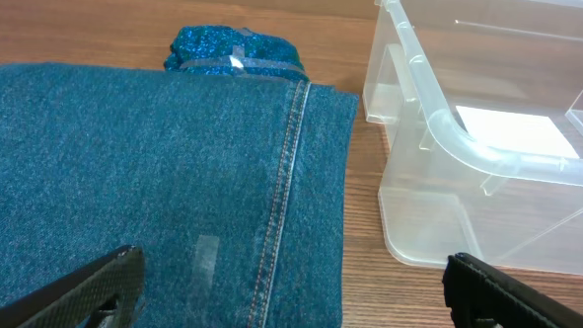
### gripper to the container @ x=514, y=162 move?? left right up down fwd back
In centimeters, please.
Getting the fingertips onto the container @ x=514, y=162 requires moving 10.0 centimetres to the right, 0.4 centimetres up and 5.7 centimetres forward.

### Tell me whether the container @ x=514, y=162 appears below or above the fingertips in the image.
The container @ x=514, y=162 appears above the fingertips in the image.

